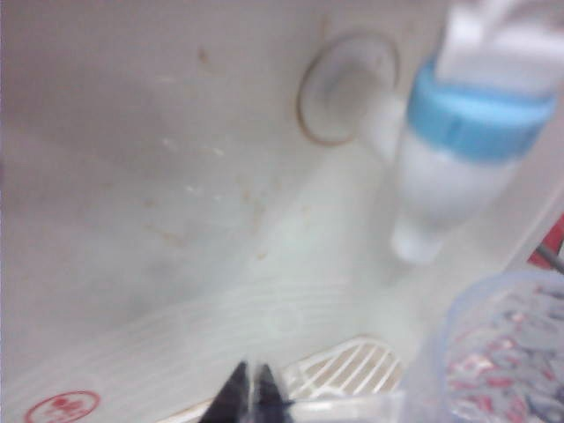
Question: Checking: how far is the surface at (300, 143) from my camera right now? (Unit: centimetres)
Answer: Approximately 12.0 cm

Question: Could you work out the distance between the blue-collared outlet seen at (471, 118) and the slotted drip tray seen at (345, 369)? (Unit: centimetres)
Answer: Approximately 19.9 cm

Question: How much greater is the camera distance to the surface at (502, 204) than to the blue-collared outlet seen at (471, 118)? (Unit: centimetres)
Answer: Approximately 7.7 cm

Question: Under 34 cm from the camera, the slotted drip tray seen at (345, 369)? Answer yes or no.
Answer: Yes

Question: Does the camera see the surface at (77, 329) at a greater distance than the surface at (40, 220)? Answer yes or no.
Answer: Yes

Question: what is distance of the surface at (40, 18) to the camera
(Unit: centimetres)
Answer: Approximately 7.3 cm

Question: Would you say the surface at (349, 342) or the surface at (78, 106) is farther from the camera?
Answer: The surface at (349, 342)

Question: How distant is the surface at (78, 106) from the surface at (300, 143)? (Unit: centimetres)
Answer: Approximately 6.0 cm

